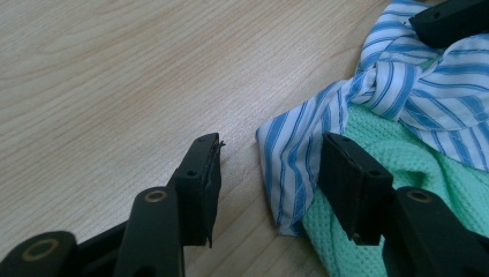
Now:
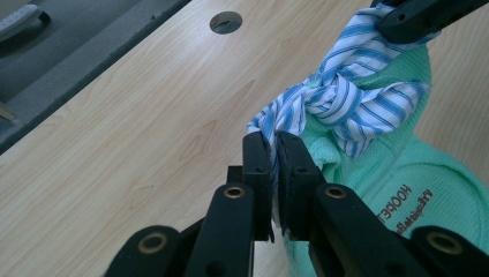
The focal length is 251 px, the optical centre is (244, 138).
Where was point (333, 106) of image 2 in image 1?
moved
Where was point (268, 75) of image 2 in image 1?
out of view
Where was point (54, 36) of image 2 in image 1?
out of view
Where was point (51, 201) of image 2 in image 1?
out of view
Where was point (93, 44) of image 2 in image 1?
out of view
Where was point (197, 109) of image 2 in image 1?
out of view
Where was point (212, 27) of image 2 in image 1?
out of view
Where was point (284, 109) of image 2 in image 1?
moved
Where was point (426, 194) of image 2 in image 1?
out of view
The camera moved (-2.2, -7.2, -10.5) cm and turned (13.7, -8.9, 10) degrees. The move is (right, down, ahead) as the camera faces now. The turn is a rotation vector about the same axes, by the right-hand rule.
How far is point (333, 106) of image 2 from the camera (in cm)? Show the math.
In image 1: it moved, so can't triangulate
Depth ≈ 10.1 cm
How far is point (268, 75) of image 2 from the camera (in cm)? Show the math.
In image 1: out of view, so can't triangulate
Depth ≈ 31.1 cm
